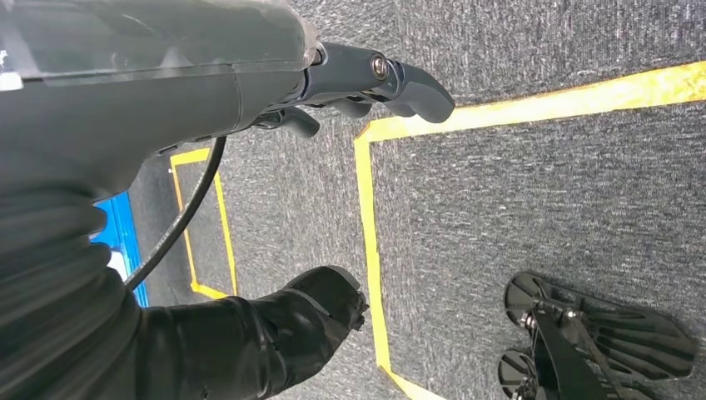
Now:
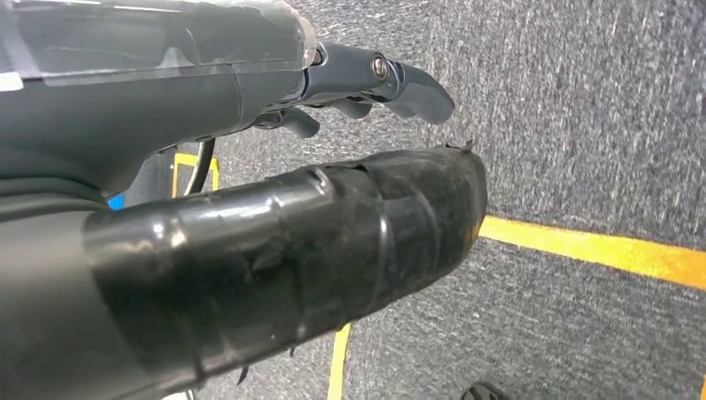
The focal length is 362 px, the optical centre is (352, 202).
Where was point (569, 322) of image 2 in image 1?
[599, 181]
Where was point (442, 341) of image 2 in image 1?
[474, 245]
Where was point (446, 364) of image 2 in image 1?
[483, 266]
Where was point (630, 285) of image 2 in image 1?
[655, 120]
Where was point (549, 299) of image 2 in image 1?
[572, 165]
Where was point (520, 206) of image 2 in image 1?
[523, 81]
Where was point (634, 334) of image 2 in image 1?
[669, 169]
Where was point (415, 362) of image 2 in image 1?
[452, 276]
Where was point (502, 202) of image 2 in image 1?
[503, 83]
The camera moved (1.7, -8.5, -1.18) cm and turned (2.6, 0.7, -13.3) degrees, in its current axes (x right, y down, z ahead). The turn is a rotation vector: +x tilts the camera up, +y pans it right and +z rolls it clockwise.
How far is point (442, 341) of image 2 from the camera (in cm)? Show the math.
In image 1: (474, 245)
Lens distortion: small
With the camera's turn undone = (474, 245) rotated by (-2.6, -0.7, 13.3) degrees = (455, 288)
Parallax in y = 288 - 341 = -53 px
Pixels from centre = 288 - 202 = 86 px
Depth = (focal length * move down - pixels from centre * move ahead) / parallax = (362 * (-8.5) - 86 * (-1.18)) / (-53) = (-3077 - (-101.48)) / (-53) = -2975.52 / (-53) = 56.1 cm
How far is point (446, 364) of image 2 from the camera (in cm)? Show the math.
In image 1: (483, 266)
Lens distortion: small
With the camera's turn undone = (483, 266) rotated by (-2.6, -0.7, 13.3) degrees = (459, 311)
Parallax in y = 311 - 364 = -53 px
Pixels from centre = 311 - 202 = 109 px
Depth = (focal length * move down - pixels from centre * move ahead) / parallax = (362 * (-8.5) - 109 * (-1.18)) / (-53) = (-3077 - (-128.62)) / (-53) = -2948.38 / (-53) = 55.6 cm
